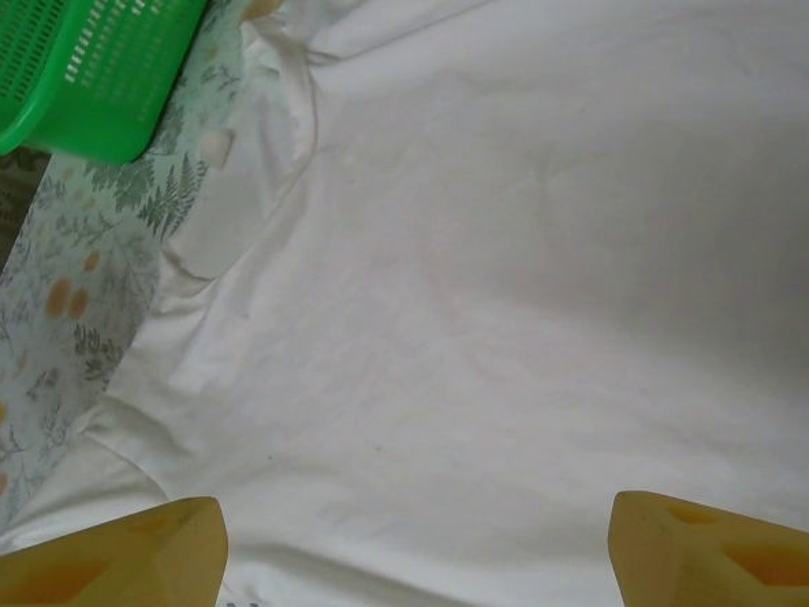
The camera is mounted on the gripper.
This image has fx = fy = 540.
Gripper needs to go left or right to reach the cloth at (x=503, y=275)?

right

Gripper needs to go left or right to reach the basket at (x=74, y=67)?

left

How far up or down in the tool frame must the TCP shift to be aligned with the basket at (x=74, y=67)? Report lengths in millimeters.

up by 74 millimeters

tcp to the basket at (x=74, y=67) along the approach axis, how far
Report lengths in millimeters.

about 349 millimeters

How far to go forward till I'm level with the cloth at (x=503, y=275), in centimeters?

about 16.2 centimeters

